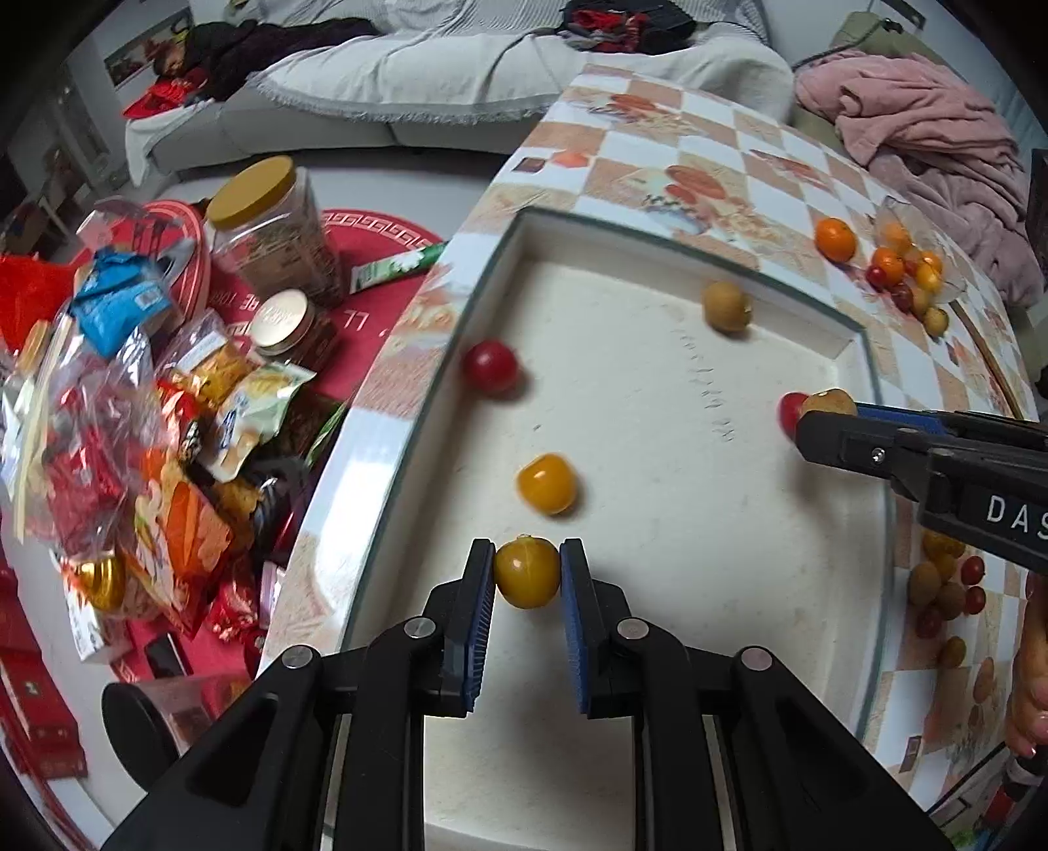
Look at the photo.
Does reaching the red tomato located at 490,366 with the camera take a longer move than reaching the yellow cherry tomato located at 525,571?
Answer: yes
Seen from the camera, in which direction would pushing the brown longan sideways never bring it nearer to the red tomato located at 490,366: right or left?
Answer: right
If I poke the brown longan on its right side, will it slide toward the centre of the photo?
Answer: yes
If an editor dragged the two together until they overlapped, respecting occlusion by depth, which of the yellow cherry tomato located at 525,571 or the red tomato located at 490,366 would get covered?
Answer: the red tomato
